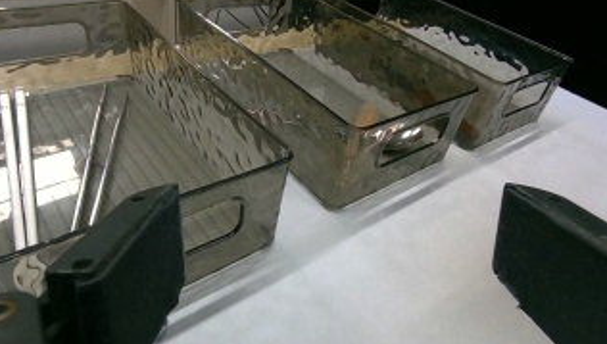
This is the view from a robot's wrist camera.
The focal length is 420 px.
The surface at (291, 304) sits 9.9in from the camera.
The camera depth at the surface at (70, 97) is 14.9in.
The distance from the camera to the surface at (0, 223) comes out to 10.2in.
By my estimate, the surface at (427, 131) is 14.3in from the camera.
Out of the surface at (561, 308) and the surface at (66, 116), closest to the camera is the surface at (561, 308).
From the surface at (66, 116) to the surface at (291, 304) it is 10.0in.
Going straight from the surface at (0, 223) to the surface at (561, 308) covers 11.8in.
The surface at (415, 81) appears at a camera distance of 15.7in.
